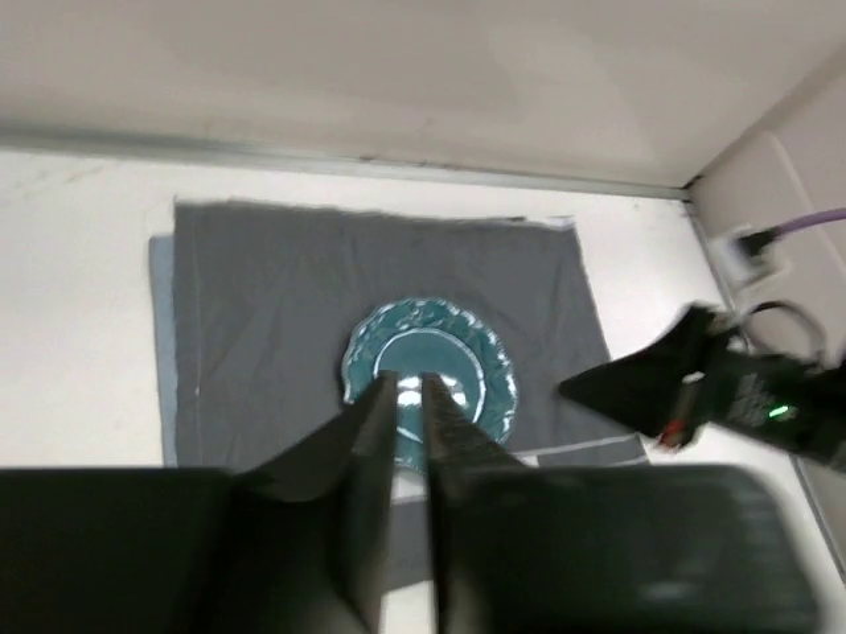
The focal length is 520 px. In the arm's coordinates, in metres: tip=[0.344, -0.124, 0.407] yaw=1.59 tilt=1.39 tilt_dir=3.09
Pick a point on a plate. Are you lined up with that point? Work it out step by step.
Plate: pixel (415, 336)
Spot straight below the gripper: (273, 526)
Offset right in the image ≈ 0.132 m
Offset up in the image ≈ 0.211 m
Image right, in the arm's axes = (cos(yaw), sin(yaw)) = (cos(1.59), sin(1.59)) = (-0.019, 1.000)
Image up, in the arm's axes = (-sin(yaw), cos(yaw)) = (-1.000, -0.019)
Move = offset right * image right + offset up * image up = 0.132 * (-0.019, 1.000) + 0.211 * (-1.000, -0.019) = (-0.214, 0.128) m
New position = tip + move = (0.344, -0.124) + (-0.214, 0.128) = (0.130, 0.004) m
Length of the move = sqrt((-0.214)^2 + 0.128^2) = 0.249 m
Lined up (within 0.02 m)? 0.249 >= 0.02, so no
